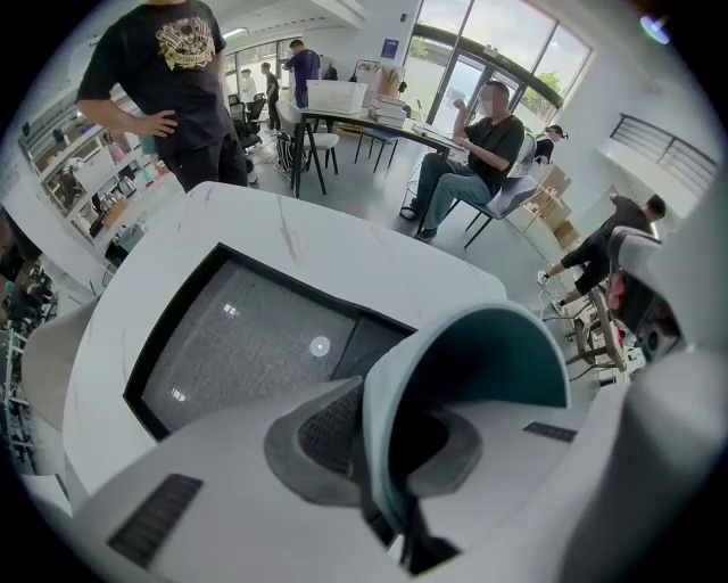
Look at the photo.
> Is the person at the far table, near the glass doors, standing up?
No
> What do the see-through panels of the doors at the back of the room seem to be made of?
Glass
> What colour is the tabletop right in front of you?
White
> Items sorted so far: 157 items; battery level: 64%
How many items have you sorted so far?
157 items
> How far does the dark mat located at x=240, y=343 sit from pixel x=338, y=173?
Somewhere around 83.6 inches.
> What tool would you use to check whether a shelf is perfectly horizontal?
A spirit level
